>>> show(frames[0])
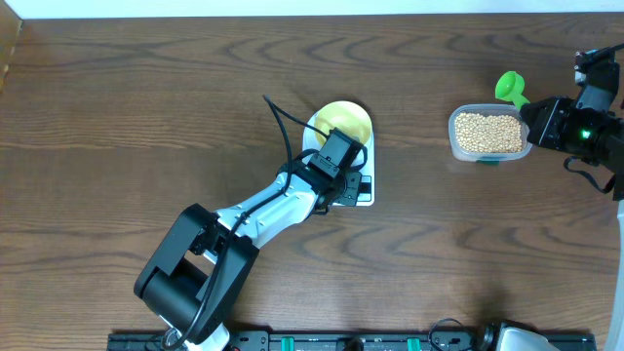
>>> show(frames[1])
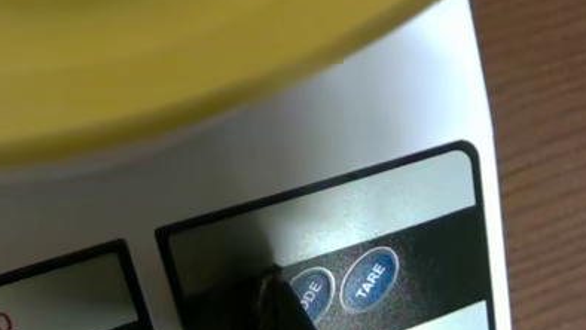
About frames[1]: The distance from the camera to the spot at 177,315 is 93 millimetres.
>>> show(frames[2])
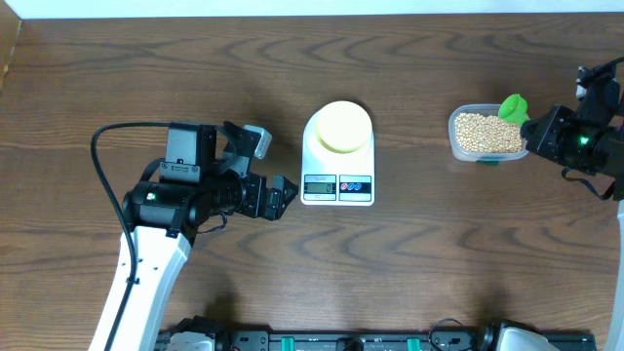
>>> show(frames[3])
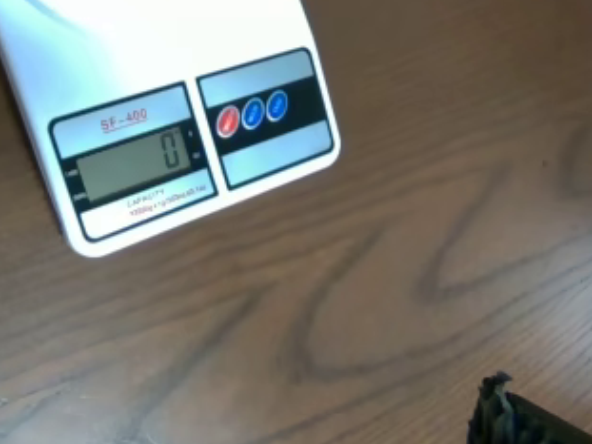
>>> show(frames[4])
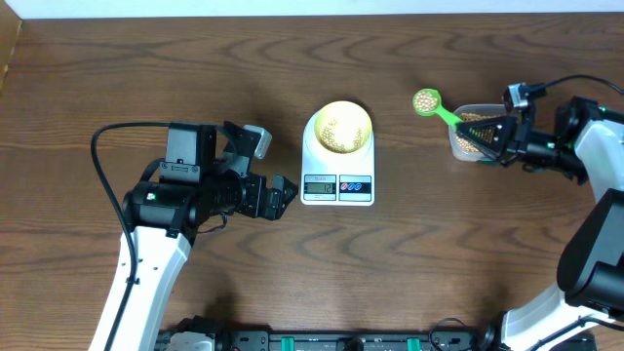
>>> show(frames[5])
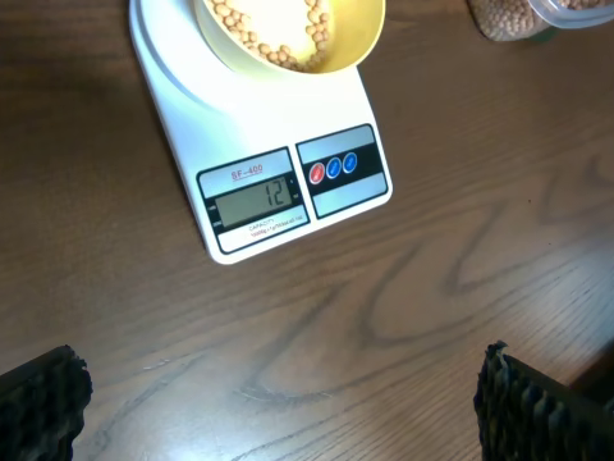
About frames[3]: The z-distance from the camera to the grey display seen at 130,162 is 266 millimetres.
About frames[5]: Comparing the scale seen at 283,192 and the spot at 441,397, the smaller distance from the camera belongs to the scale seen at 283,192.
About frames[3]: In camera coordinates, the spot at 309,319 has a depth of 332 millimetres.
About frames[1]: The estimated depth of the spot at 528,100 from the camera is 133 millimetres.
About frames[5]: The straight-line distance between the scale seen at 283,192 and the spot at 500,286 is 232 millimetres.
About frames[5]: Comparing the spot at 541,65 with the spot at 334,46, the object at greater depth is the spot at 541,65.
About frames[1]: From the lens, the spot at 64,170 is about 80 millimetres away.
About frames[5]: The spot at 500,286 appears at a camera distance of 388 millimetres.
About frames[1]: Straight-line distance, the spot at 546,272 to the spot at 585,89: 51 millimetres.
